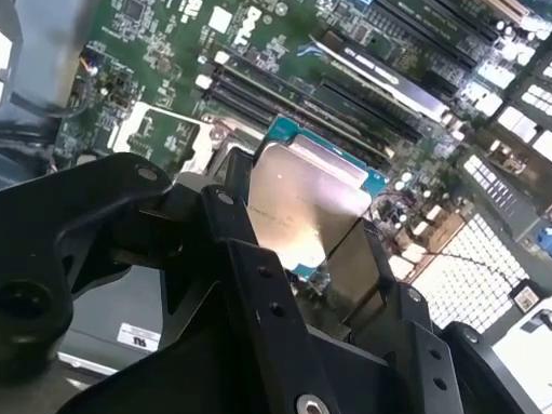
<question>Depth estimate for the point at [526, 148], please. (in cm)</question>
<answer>28.0 cm</answer>
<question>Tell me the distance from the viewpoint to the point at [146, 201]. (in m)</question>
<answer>0.099 m</answer>
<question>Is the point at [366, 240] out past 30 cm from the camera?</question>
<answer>no</answer>
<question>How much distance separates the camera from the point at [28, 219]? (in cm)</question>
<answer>7.6 cm</answer>
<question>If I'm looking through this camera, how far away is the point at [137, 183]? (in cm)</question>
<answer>10.0 cm</answer>
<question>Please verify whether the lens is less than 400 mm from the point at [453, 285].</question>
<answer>yes</answer>
